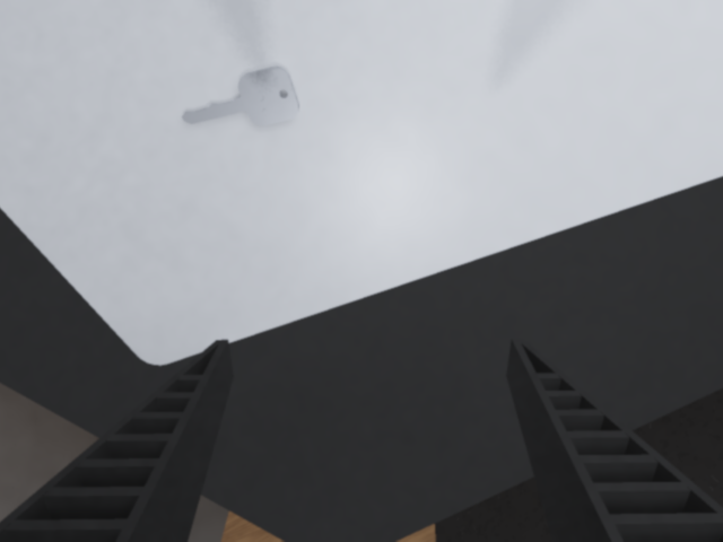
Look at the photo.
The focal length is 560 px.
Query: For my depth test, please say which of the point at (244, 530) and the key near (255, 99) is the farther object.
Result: point at (244, 530)
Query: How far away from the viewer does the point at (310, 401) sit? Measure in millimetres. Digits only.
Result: 389
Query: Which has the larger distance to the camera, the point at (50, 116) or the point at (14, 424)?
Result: point at (14, 424)
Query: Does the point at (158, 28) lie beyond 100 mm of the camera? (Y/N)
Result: Y
